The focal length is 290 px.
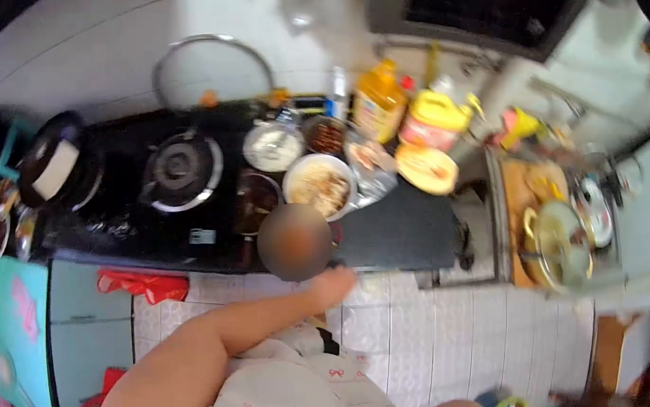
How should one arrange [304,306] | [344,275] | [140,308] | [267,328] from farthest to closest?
1. [140,308]
2. [344,275]
3. [304,306]
4. [267,328]

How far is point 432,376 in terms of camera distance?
51.38 inches

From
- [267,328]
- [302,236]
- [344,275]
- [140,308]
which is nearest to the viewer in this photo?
[267,328]

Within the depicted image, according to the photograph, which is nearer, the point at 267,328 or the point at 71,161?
the point at 267,328

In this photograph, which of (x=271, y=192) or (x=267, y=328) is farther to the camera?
(x=271, y=192)

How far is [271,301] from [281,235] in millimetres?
230

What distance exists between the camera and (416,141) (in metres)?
0.736

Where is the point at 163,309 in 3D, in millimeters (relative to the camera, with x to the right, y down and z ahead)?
(-873, 581, 1344)

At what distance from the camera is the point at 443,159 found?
74.1cm

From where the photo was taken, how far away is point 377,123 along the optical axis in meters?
0.716

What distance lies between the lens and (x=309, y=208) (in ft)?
2.284

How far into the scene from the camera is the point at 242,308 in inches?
16.56

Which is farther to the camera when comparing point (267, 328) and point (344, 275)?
point (344, 275)

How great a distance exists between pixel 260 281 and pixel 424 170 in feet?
3.366

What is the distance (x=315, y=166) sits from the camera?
0.748 m

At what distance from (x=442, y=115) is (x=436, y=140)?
0.292ft

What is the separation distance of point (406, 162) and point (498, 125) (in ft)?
1.251

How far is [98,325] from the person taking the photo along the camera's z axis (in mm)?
983

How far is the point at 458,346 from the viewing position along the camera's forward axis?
1.348m

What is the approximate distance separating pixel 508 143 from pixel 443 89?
0.331 meters

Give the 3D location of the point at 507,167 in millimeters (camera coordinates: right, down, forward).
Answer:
(579, -117, 788)

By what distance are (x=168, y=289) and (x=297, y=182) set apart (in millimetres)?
851

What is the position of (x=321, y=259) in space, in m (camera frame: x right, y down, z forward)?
(-0.006, 0.129, 0.671)
